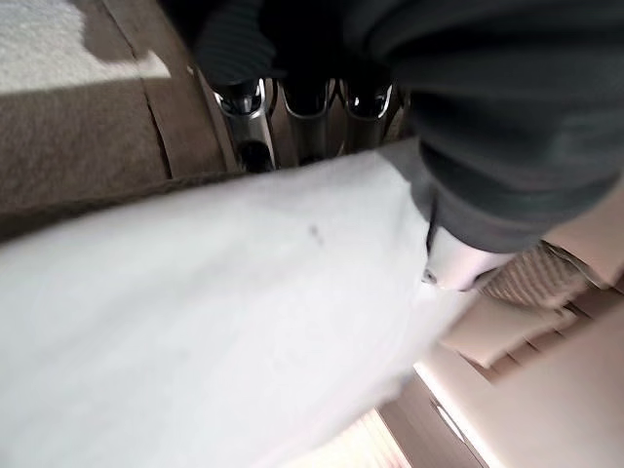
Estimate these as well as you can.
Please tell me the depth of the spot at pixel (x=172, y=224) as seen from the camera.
10.4 centimetres.

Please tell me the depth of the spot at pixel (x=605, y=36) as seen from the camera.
6.2 centimetres.

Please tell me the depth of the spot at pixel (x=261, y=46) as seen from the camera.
10.4 centimetres.

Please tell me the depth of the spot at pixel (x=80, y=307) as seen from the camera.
11.0 centimetres.

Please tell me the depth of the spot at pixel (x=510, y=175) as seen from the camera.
8.8 centimetres.

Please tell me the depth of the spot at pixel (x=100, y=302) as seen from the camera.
10.1 centimetres.

